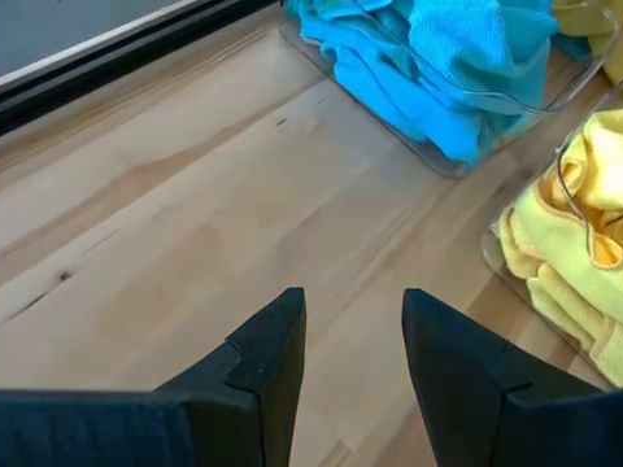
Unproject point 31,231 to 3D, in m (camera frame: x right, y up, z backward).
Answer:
(-0.182, 0.001, -0.275)

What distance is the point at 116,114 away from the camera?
324 millimetres

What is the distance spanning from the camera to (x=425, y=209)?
1.146 feet

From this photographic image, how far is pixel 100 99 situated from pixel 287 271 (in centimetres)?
19.8

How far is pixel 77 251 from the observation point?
27.6 centimetres

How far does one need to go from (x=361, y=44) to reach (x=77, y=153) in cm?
23.1

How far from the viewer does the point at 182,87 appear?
0.347 m

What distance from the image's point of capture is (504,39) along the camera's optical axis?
0.269 metres

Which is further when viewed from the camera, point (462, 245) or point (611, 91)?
point (611, 91)

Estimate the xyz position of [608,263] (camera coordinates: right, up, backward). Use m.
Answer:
(0.171, -0.018, -0.236)

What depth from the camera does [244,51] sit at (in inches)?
14.91

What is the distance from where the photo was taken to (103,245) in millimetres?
280

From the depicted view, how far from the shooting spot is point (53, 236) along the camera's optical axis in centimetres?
27.6

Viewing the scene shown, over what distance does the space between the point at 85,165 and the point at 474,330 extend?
302 mm

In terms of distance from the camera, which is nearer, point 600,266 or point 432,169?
point 600,266

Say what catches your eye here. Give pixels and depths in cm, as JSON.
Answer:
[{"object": "teal basket", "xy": [448, 78], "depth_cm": 29.3}]

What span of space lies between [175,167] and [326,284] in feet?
0.465
